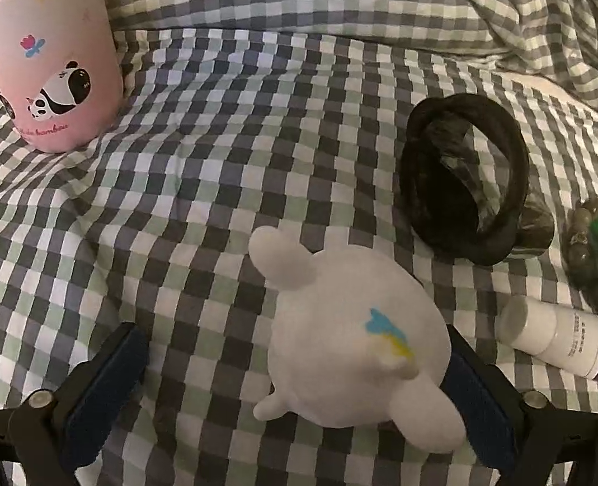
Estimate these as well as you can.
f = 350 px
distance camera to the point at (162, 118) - 172 millimetres
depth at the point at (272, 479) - 88 millimetres
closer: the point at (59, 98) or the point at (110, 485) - the point at (110, 485)
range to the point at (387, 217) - 137 millimetres
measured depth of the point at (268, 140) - 154 millimetres
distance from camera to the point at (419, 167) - 135 millimetres
